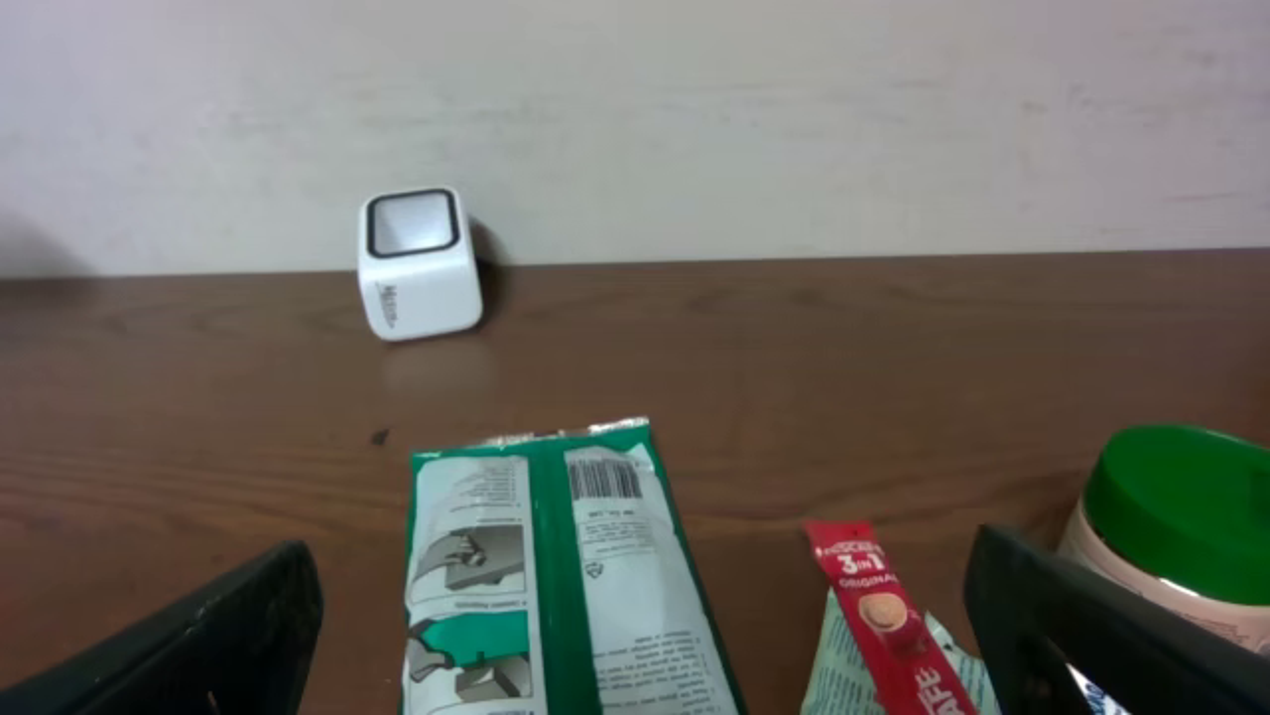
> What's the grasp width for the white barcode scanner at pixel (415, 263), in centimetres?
9 cm
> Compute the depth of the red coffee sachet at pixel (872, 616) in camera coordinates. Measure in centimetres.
24 cm
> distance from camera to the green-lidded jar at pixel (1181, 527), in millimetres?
206 mm
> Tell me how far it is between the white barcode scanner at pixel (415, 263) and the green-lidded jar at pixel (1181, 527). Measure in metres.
0.46 m
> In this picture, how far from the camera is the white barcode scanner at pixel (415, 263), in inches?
19 in
